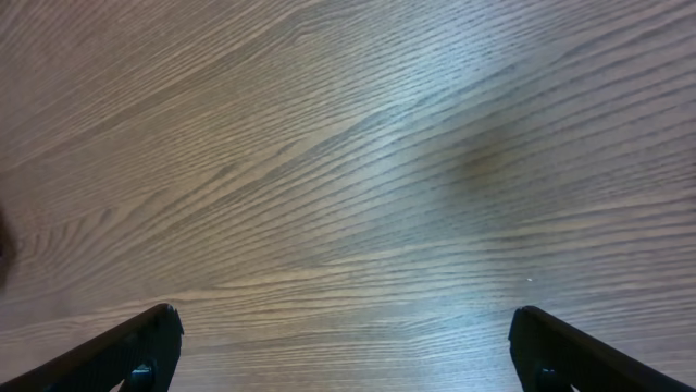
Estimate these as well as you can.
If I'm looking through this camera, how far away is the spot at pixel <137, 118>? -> approx. 37.3 centimetres
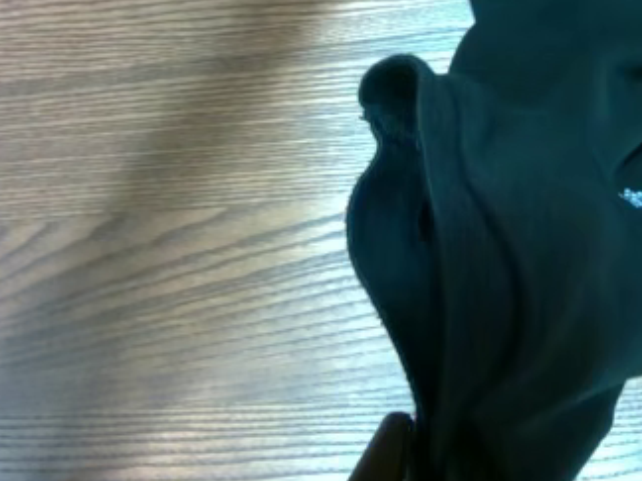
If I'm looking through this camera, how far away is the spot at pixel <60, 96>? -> approx. 43.3 centimetres
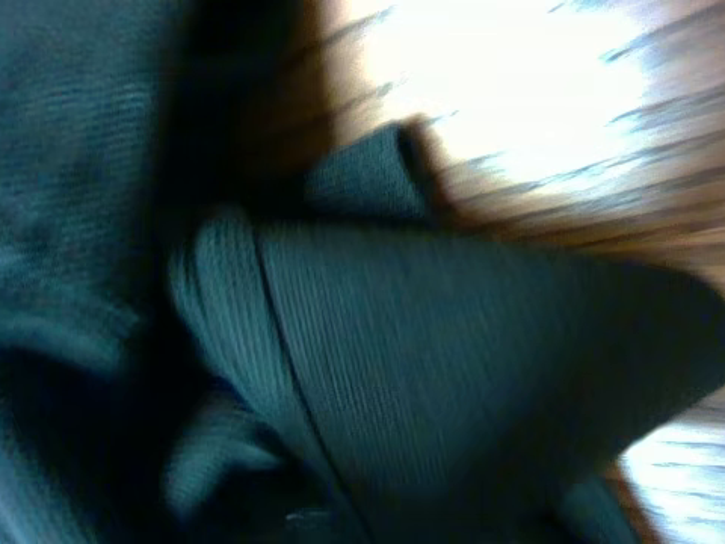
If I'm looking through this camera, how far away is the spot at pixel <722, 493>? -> approx. 8.3 centimetres
